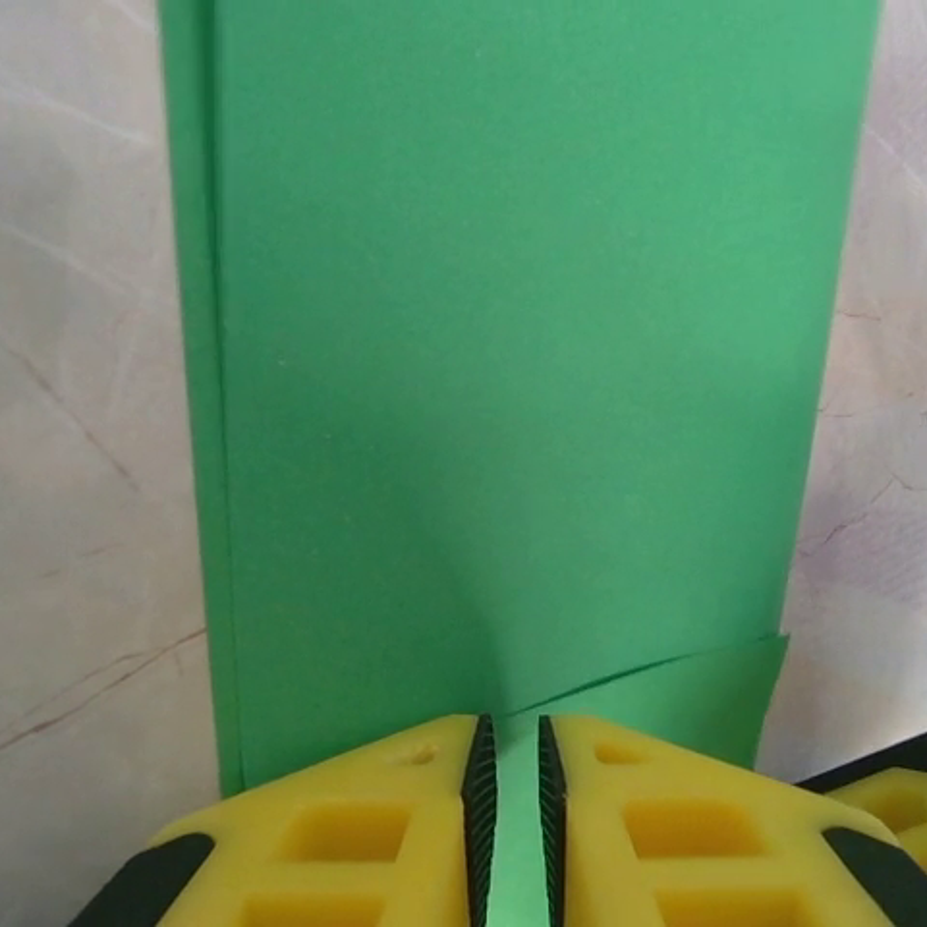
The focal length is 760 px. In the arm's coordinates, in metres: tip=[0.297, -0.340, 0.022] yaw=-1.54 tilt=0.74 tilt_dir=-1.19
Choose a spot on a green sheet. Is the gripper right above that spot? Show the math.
Green sheet: at (510, 250)
Going straight down, the gripper lands at: (493, 740)
Gap right in the image ≈ 0.003 m
Gap up in the image ≈ 0.059 m
Image right, in the arm's axes = (cos(yaw), sin(yaw)) = (cos(-1.54), sin(-1.54)) = (0.031, -1.000)
Image up, in the arm's axes = (-sin(yaw), cos(yaw)) = (1.000, 0.031)
Move = gap right · image right + gap up · image up = 0.003 · (0.031, -1.000) + 0.059 · (1.000, 0.031) = (0.059, -0.001) m
Goal = tip + move = (0.297, -0.340) + (0.059, -0.001) = (0.356, -0.341) m
Length of the move = √(0.059² + (-0.001)²) = 0.059 m
Lined up (within 0.02 m)? 0.059 ≥ 0.02, so no
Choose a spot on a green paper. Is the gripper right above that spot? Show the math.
Green paper: at (703, 703)
Going straight down, the gripper lands at: (493, 740)
Gap right in the image ≈ 0.045 m
Gap up in the image ≈ -0.012 m (measured in the arm's xy plane; from this camera angle, the point appears above the landing spot)
Image right, in the arm's axes = (cos(yaw), sin(yaw)) = (cos(-1.54), sin(-1.54)) = (0.031, -1.000)
Image up, in the arm's axes = (-sin(yaw), cos(yaw)) = (1.000, 0.031)
Move = gap right · image right + gap up · image up = 0.045 · (0.031, -1.000) + (-0.012) · (1.000, 0.031) = (-0.011, -0.045) m
Goal = tip + move = (0.297, -0.340) + (-0.011, -0.045) = (0.286, -0.385) m
Length of the move = √((-0.011)² + (-0.045)²) = 0.046 m
Lined up (within 0.02 m)? 0.046 ≥ 0.02, so no
